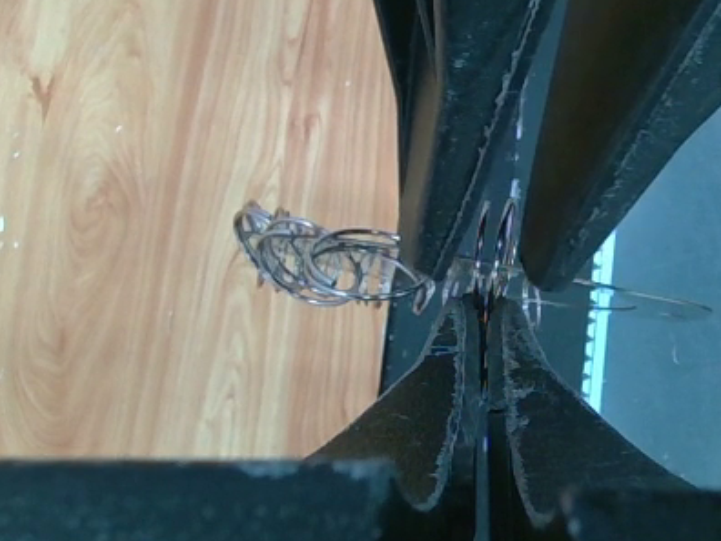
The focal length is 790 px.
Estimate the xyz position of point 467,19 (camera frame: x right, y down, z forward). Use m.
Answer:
(0.012, -0.029, 0.089)

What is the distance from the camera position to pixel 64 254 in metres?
0.455

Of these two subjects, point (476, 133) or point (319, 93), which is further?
point (319, 93)

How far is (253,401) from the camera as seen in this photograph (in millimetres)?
456

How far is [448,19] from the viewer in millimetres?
89

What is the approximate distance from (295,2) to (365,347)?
205 mm

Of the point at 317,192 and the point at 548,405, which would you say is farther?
the point at 317,192

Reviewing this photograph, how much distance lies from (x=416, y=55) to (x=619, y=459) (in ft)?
0.235

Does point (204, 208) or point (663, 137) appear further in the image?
point (204, 208)

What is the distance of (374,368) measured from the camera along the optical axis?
0.459 metres

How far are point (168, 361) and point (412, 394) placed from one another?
373 millimetres

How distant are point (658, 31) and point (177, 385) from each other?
394 mm

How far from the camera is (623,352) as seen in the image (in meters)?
0.462

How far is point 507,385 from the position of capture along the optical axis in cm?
10.2

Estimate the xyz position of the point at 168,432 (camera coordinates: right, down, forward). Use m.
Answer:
(-0.101, 0.087, 0.453)

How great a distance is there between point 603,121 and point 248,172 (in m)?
0.366

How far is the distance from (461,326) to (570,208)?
0.026 meters

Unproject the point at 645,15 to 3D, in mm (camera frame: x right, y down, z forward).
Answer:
(38, -34, 99)

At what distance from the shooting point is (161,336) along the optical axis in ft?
1.493

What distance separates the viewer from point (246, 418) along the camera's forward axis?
45.5cm

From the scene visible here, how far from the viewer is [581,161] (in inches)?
4.55
